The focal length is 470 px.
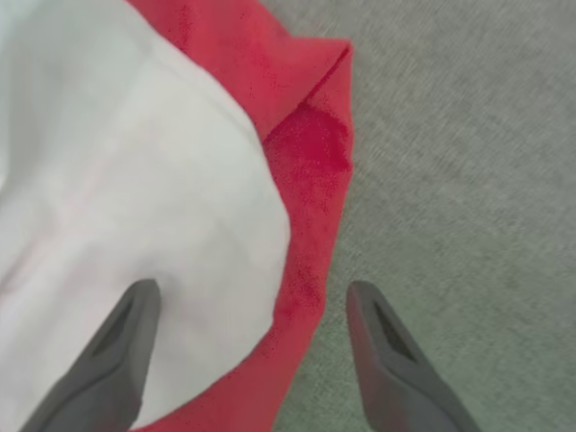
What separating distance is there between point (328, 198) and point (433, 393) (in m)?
0.093

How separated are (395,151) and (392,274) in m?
0.044

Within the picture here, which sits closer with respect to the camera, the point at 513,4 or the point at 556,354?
the point at 556,354

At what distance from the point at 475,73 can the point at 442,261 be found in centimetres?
7.6

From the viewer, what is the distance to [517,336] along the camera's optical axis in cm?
16.6

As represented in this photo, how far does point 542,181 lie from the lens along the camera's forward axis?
181mm

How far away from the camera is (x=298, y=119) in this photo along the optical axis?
16.8 cm

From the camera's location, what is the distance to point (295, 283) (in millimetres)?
153

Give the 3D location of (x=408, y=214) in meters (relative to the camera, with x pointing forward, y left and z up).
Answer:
(0.170, -0.041, 0.001)

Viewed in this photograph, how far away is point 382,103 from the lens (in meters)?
0.179

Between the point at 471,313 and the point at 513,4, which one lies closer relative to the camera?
the point at 471,313

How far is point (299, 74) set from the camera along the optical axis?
15.8 cm

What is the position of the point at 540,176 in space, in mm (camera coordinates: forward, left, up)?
(181, -92, 14)

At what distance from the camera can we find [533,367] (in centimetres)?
16.4

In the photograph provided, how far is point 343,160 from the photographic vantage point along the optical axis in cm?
16.8

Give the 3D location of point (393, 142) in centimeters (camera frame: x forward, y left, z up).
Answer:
(17.6, -3.8, 2.6)

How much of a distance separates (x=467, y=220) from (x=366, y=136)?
4.6 centimetres

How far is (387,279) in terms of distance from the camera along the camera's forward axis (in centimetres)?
16.4

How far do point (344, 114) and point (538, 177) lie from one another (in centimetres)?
7.4

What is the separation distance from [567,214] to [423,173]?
2.13 inches
